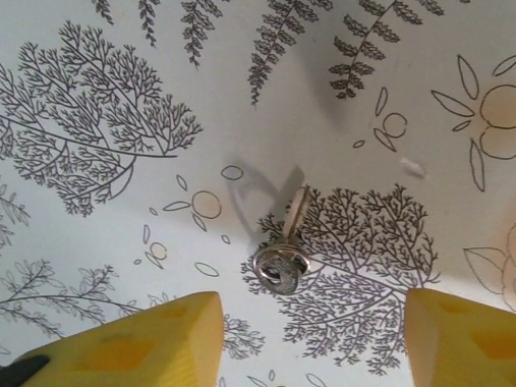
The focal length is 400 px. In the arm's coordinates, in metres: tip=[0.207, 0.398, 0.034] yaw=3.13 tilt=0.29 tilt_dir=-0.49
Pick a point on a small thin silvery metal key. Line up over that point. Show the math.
Small thin silvery metal key: pixel (286, 240)
Spot straight below the gripper: (331, 264)
Gap right in the picture ≈ -0.013 m
Gap up in the picture ≈ 0.007 m
Picture right, in the arm's axes = (cos(yaw), sin(yaw)) = (cos(3.13), sin(3.13)) = (-1.000, 0.012)
Picture up, in the arm's axes = (-sin(yaw), cos(yaw)) = (-0.012, -1.000)
Move = gap right × picture right + gap up × picture up = -0.013 × (-1.000, 0.012) + 0.007 × (-0.012, -1.000) = (0.013, -0.007) m
Goal = tip + move = (0.207, 0.398) + (0.013, -0.007) = (0.220, 0.391) m
Length of the move = √(0.013² + (-0.007)²) = 0.015 m
Lined up before the move (within 0.02 m)? 0.015 < 0.02, so yes
